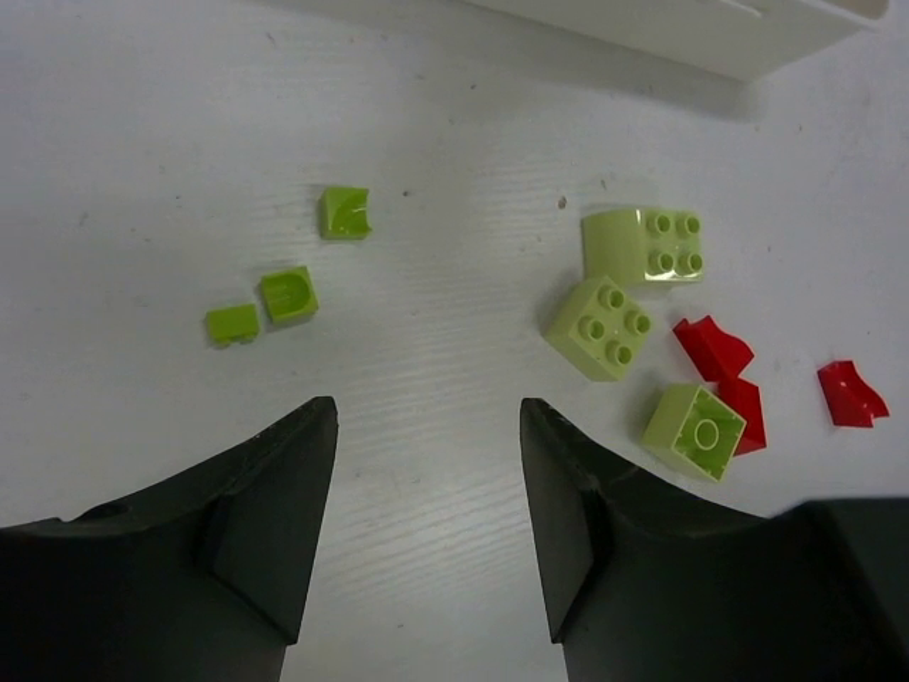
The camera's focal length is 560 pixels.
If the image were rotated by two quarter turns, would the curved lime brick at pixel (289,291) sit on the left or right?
right
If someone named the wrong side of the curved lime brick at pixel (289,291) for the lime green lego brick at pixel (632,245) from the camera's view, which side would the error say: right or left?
left
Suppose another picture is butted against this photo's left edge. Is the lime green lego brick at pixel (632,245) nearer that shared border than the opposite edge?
no
